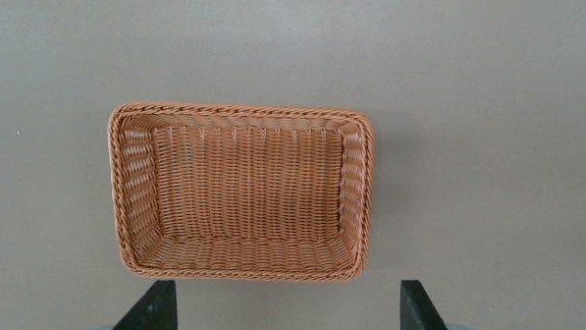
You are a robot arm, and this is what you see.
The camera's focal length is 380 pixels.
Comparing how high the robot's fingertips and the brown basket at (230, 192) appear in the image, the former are lower.
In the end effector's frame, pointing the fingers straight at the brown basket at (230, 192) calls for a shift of 11.3 centimetres left and 4.3 centimetres down.
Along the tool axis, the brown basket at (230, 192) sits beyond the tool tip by 39.7 centimetres.
